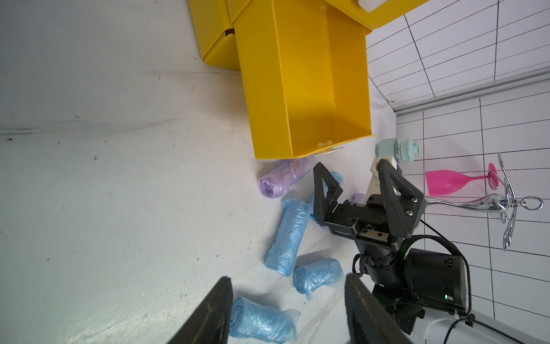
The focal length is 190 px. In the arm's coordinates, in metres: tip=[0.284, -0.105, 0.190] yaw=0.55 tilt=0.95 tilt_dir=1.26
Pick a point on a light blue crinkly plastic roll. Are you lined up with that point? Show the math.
Light blue crinkly plastic roll: pixel (296, 209)
Going straight down, the gripper lands at: (170, 232)
Error right in the image ≈ 0.178 m
Error up in the image ≈ 0.014 m
Image right, in the arm's axes = (cos(yaw), sin(yaw)) = (cos(0.55), sin(0.55)) = (0.853, 0.523)
Image up, in the arm's axes = (-sin(yaw), cos(yaw)) = (-0.523, 0.853)
Move = error right × image right + error up × image up = 0.178 × (0.853, 0.523) + 0.014 × (-0.523, 0.853) = (0.145, 0.105) m
New position = tip + move = (0.284, -0.105) + (0.145, 0.105) = (0.429, 0.000) m
Length of the move = √(0.145² + 0.105²) = 0.179 m
Lined up (within 0.02 m)? 0.179 ≥ 0.02, so no
